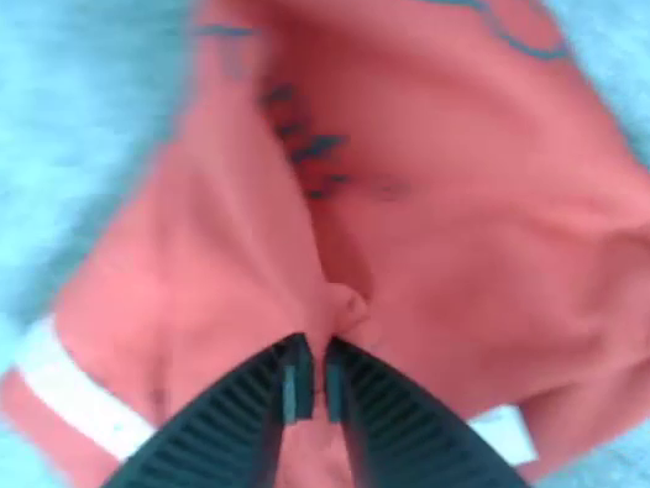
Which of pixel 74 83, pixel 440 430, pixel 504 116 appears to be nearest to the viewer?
pixel 440 430

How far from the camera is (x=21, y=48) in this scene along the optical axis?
140mm

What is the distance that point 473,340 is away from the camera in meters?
0.136

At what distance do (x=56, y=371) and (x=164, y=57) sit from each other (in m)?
0.086

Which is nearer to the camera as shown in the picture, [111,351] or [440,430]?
[440,430]

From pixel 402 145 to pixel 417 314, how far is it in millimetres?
42

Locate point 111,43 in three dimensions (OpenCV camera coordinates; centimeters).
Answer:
(-5.2, -4.8, 13.9)

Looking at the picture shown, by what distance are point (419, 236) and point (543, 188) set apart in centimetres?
3.1

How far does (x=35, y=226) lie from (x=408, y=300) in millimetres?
106

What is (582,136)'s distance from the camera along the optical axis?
4.82 inches

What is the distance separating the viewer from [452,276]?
0.448 feet

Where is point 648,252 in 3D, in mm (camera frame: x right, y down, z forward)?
(76, 2, 129)

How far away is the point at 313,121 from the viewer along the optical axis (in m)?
0.130

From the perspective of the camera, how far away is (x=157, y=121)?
0.481 feet

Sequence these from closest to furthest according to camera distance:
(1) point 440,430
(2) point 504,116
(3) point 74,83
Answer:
(1) point 440,430, (2) point 504,116, (3) point 74,83

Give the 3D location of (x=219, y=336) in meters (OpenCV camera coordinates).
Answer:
(-0.026, 0.023, 0.140)

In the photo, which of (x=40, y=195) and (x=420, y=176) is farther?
(x=40, y=195)

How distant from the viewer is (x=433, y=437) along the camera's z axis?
93mm

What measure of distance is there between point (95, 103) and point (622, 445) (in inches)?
7.79

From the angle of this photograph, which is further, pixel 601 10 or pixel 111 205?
pixel 111 205

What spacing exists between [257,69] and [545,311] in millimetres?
87

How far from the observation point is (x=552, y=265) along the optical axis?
0.433 ft

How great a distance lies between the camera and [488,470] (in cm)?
8.5
